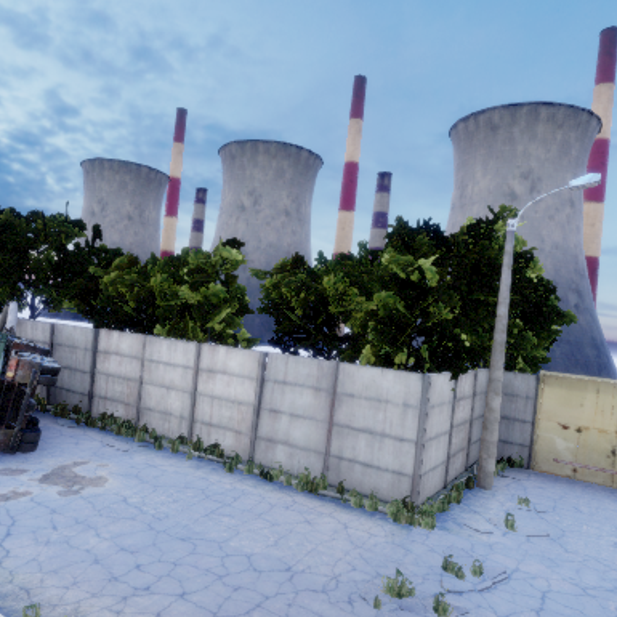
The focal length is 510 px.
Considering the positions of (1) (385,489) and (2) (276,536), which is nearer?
(2) (276,536)

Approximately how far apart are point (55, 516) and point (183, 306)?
36.9ft

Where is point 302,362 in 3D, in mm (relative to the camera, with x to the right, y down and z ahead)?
(-246, 1812, 16446)

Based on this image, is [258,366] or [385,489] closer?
[385,489]

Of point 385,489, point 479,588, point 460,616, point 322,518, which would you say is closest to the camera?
point 460,616

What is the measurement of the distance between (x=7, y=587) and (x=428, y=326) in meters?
14.0

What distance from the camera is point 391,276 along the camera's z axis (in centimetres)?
1767

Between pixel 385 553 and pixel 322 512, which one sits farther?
pixel 322 512

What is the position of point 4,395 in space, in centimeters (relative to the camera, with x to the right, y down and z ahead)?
(-892, 257, 1442)

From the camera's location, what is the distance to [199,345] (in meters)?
18.2

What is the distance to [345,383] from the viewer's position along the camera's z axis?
15.4 meters

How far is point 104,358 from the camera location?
20.7m

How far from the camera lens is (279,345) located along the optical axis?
20.8m

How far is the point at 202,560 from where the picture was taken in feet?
31.8

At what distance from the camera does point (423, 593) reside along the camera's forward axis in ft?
31.2

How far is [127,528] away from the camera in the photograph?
1071 cm

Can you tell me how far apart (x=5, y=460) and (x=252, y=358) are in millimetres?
7901

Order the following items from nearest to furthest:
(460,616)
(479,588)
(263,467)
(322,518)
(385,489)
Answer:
(460,616), (479,588), (322,518), (385,489), (263,467)

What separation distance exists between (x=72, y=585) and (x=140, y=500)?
13.6 ft

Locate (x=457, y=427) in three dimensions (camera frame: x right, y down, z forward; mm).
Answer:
(4992, 4078, 17531)

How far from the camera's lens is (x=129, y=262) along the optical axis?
23.3m

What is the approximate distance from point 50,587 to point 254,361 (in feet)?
31.8

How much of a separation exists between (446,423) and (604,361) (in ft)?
255
